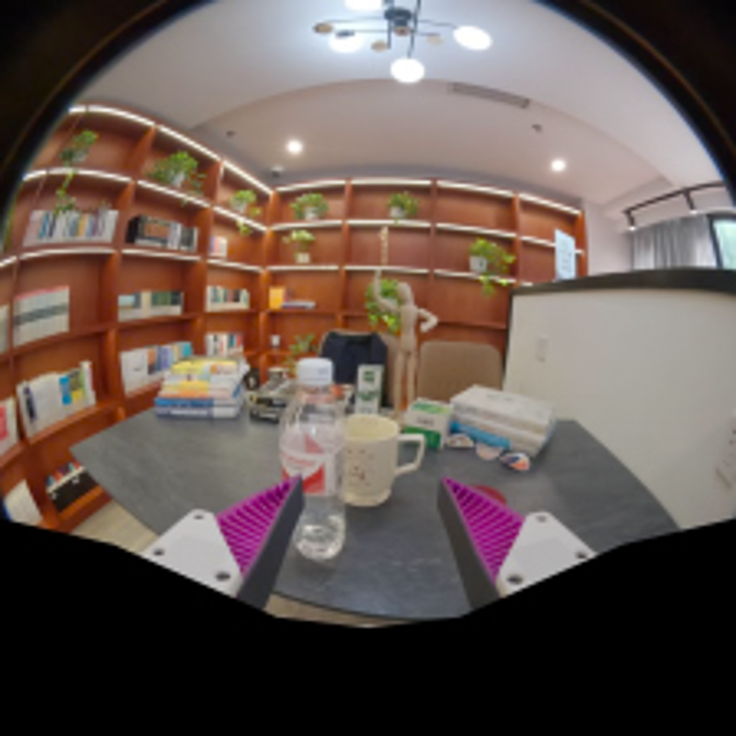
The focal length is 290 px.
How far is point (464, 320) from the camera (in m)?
2.512
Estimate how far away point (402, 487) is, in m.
0.422
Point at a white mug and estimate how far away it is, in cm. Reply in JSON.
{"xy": [372, 441], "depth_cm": 34.4}
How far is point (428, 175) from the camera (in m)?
2.205
